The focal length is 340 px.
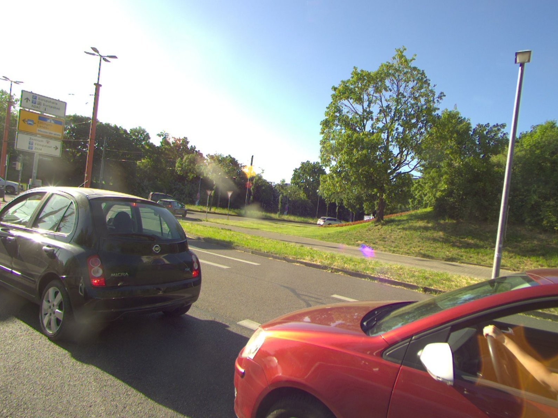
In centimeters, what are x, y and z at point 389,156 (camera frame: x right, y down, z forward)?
(623, -283, 1924)

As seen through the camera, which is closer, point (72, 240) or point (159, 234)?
point (72, 240)

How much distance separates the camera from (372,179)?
19.6 meters

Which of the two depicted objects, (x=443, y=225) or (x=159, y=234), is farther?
(x=443, y=225)

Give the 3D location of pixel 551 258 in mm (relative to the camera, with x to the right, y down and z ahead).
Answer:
(11828, 2060, 14371)

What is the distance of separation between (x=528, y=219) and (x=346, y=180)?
9680 mm

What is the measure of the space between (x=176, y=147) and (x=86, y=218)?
251 feet

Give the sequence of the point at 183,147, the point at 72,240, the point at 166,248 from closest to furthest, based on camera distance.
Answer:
1. the point at 72,240
2. the point at 166,248
3. the point at 183,147

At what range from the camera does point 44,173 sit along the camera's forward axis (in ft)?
218

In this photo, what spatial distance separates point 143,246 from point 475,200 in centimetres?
1991

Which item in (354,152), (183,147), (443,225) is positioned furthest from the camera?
(183,147)

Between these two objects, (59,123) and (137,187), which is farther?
(137,187)

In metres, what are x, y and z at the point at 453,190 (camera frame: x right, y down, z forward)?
(10.91, -1.09, 21.09)

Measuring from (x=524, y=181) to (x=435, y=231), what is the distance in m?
5.41

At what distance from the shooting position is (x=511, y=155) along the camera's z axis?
29.6 ft

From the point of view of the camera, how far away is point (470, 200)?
774 inches

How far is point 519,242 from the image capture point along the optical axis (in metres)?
16.5

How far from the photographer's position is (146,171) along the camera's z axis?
75.4 meters

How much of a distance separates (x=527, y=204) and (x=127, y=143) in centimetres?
6437

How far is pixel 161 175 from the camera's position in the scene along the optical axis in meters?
71.1

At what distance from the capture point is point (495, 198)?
19.2 meters

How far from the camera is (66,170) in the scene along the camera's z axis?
209 ft

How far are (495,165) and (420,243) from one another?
9113 mm
